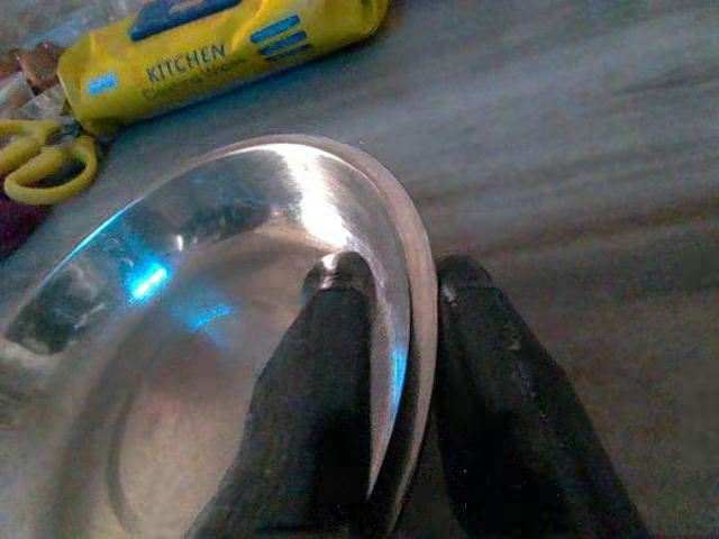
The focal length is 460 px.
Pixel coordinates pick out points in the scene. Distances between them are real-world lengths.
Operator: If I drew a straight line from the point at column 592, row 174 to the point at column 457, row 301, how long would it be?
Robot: 90 millimeters
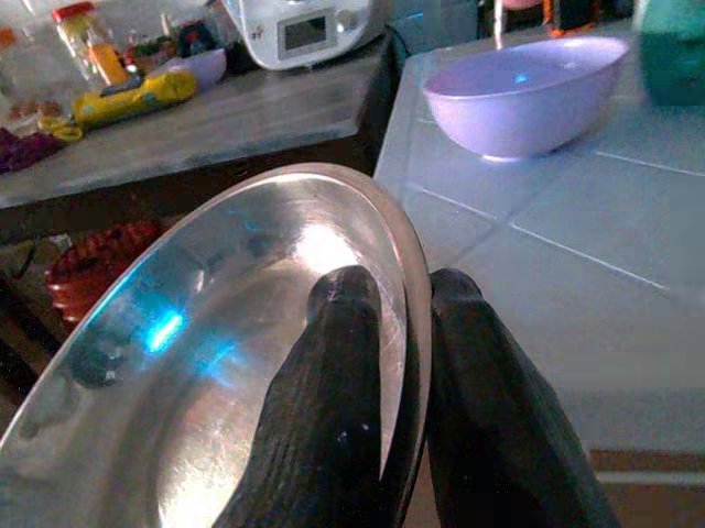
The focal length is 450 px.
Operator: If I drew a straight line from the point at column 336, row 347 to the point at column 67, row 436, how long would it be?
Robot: 147 millimeters
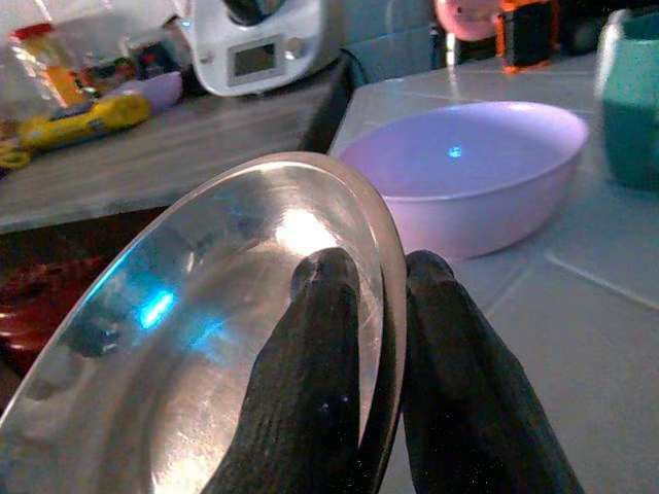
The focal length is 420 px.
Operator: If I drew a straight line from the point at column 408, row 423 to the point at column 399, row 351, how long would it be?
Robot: 12 millimeters
